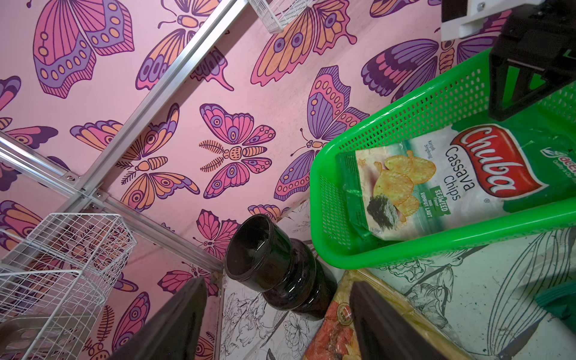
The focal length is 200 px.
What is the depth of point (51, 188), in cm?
44.0
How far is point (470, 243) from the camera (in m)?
0.189
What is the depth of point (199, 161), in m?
0.492
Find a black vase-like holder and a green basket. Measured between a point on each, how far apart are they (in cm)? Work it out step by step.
Black vase-like holder: at (271, 261), depth ≈ 25.7 cm
Green basket: at (453, 96), depth ≈ 32.4 cm
Difference in the image plane ≈ 36.5 cm
Depth difference = 32.4 − 25.7 = 6.7 cm
Total distance = √(difference in the image plane² + depth difference²) = √(36.5² + 6.7²) = 37.1 cm
